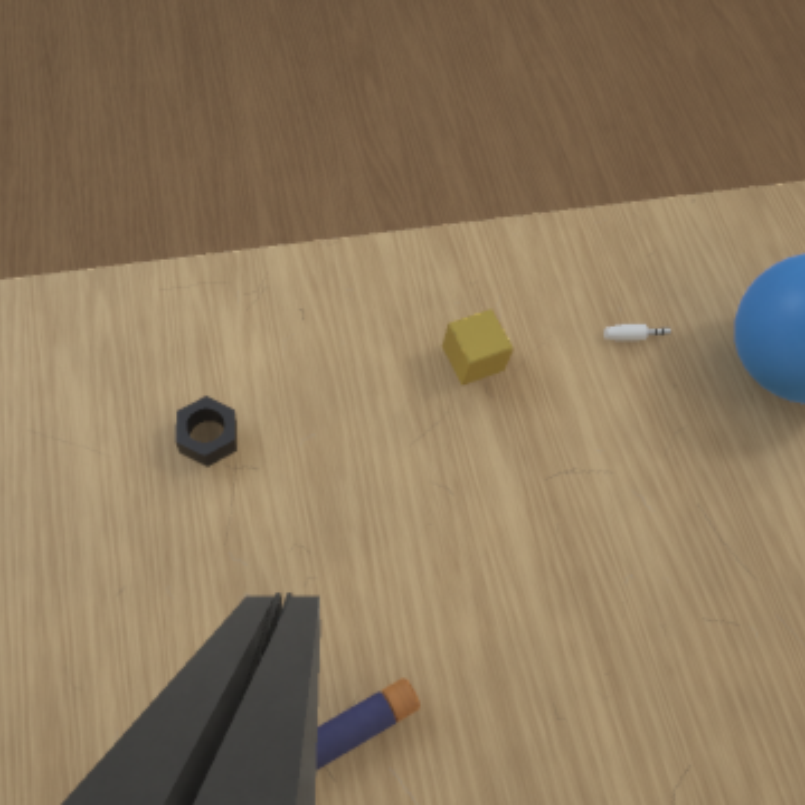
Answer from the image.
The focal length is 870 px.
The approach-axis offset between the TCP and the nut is 0.257 metres.
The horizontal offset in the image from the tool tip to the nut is 0.079 metres left.
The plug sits 0.340 metres from the gripper's fingertips.
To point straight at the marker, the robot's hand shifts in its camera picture down.
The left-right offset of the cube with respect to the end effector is 0.047 metres right.
